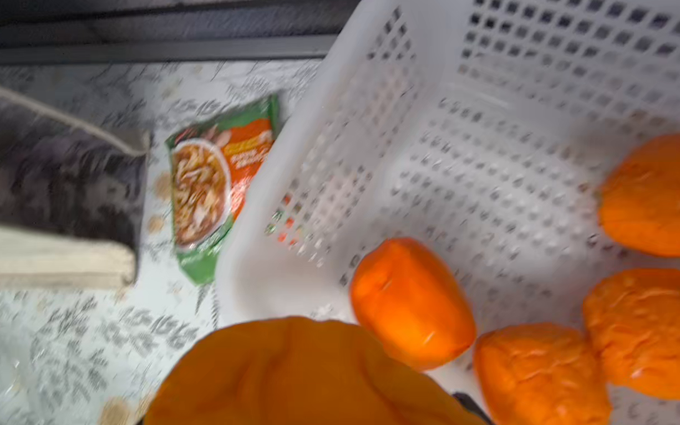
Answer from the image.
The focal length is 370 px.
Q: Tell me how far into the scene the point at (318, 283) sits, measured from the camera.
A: Looking through the camera, the point at (318, 283) is about 293 millimeters away.
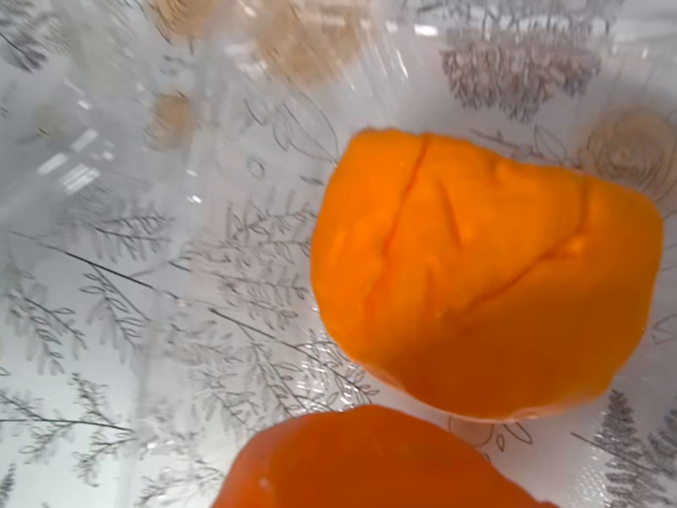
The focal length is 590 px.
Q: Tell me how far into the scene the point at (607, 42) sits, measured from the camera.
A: Looking through the camera, the point at (607, 42) is about 164 millimeters away.
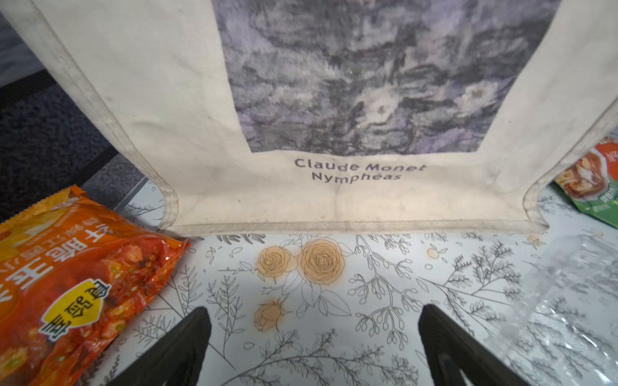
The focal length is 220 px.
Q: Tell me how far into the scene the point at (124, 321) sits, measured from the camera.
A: Looking through the camera, the point at (124, 321) is about 142 millimeters away.
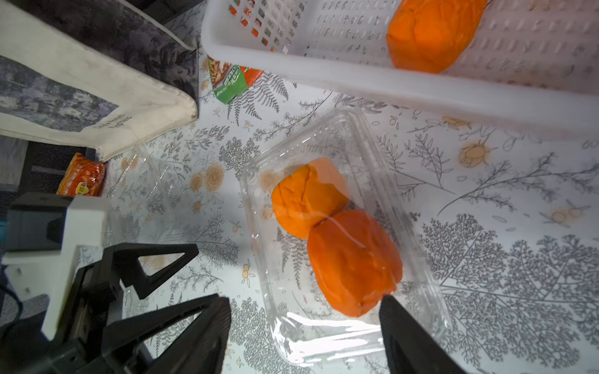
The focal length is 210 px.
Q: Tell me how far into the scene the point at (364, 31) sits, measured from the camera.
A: Looking through the camera, the point at (364, 31) is about 236 millimeters away.
